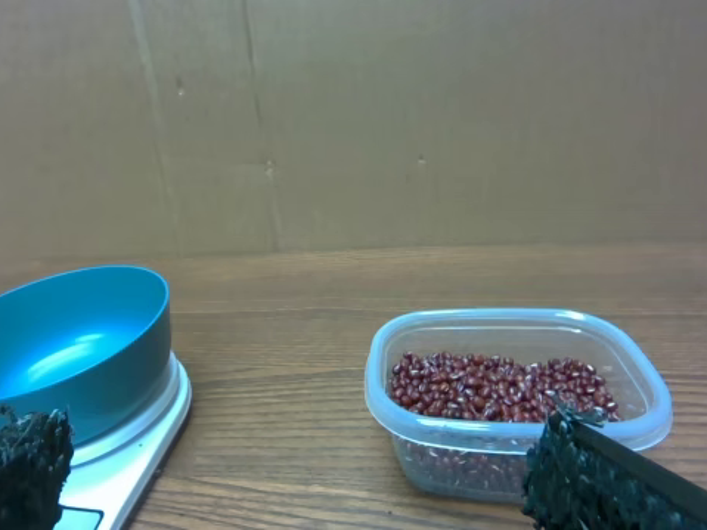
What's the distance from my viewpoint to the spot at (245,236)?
From the lens, the spot at (245,236) is about 65.2 cm away.
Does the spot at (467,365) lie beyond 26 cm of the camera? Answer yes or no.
Yes.
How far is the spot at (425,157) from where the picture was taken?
The estimated depth of the spot at (425,157) from the camera is 58.5 cm.
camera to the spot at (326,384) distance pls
In this image, the depth of the spot at (326,384) is roughly 39.7 cm.
